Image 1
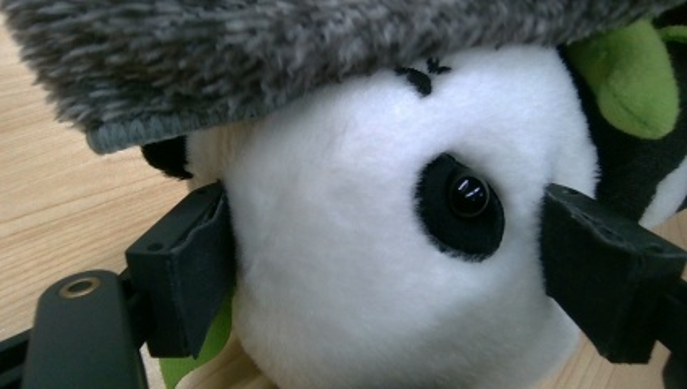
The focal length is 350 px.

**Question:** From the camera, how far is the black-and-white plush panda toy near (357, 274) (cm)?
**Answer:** That's 7.4 cm.

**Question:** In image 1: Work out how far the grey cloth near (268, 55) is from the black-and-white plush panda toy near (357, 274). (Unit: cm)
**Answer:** ~4.9 cm

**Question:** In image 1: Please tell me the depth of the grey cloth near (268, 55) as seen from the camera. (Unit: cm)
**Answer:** Roughly 7.1 cm.

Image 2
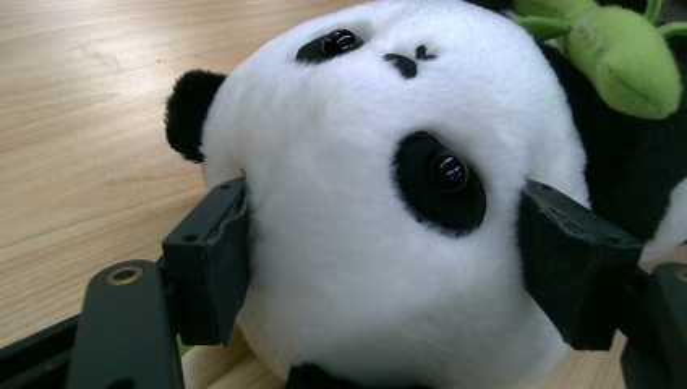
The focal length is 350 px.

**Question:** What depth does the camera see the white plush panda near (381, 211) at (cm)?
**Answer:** 9.1 cm or so.

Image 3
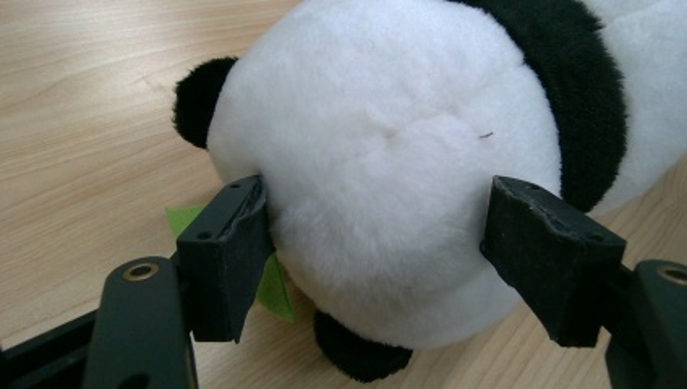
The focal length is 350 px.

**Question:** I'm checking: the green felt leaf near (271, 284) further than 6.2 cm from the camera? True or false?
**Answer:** true

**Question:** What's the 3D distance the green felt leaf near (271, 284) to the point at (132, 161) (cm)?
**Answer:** I'd say 10.2 cm.

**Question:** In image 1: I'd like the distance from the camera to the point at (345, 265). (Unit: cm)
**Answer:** Roughly 7.4 cm.

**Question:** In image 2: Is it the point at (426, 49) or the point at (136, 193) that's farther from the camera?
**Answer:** The point at (136, 193), by depth.

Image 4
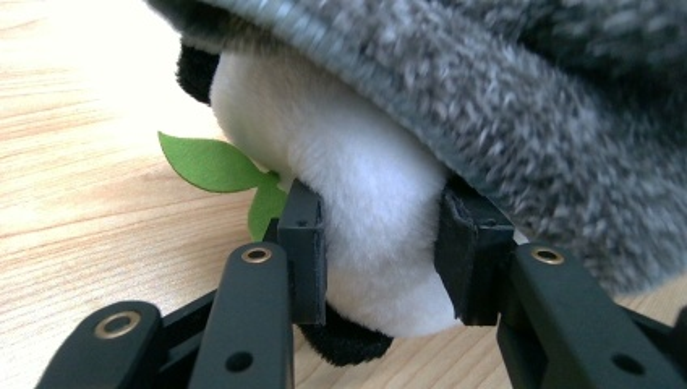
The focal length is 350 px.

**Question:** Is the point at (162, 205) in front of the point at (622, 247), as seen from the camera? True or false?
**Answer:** false

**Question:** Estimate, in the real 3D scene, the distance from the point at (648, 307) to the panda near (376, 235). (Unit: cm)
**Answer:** Around 22.4 cm, point to point.

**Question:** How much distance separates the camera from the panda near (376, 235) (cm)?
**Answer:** Around 9.1 cm.

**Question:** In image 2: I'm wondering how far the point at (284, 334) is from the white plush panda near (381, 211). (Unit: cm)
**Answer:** Roughly 4.0 cm.

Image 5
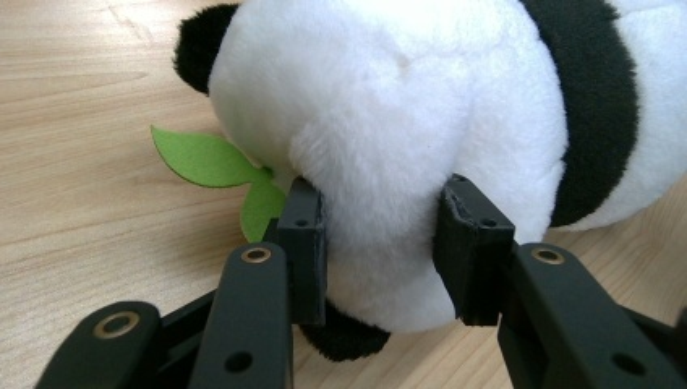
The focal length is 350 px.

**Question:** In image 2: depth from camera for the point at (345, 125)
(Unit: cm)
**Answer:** Roughly 9.4 cm.

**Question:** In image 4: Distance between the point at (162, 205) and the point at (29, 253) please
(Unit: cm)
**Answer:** That's roughly 4.7 cm.

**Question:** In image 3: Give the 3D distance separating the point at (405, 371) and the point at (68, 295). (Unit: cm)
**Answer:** Roughly 14.3 cm.

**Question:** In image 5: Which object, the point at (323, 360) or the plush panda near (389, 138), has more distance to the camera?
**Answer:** That's the point at (323, 360).

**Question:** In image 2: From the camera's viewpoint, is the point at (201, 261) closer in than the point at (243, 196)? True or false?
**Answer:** true

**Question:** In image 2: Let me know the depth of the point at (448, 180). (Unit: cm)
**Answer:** Roughly 8.1 cm from the viewpoint.

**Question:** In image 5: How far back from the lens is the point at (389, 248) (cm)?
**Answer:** It's 9.6 cm away.

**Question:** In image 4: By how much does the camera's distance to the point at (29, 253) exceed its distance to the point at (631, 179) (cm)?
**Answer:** 3.4 cm more distance.

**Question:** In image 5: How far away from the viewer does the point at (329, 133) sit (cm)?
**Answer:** Roughly 10.3 cm.

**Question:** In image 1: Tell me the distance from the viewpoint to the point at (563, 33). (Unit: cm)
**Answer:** Its depth is about 8.2 cm.

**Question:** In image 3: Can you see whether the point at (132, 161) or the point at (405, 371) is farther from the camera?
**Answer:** The point at (132, 161), I'd say.

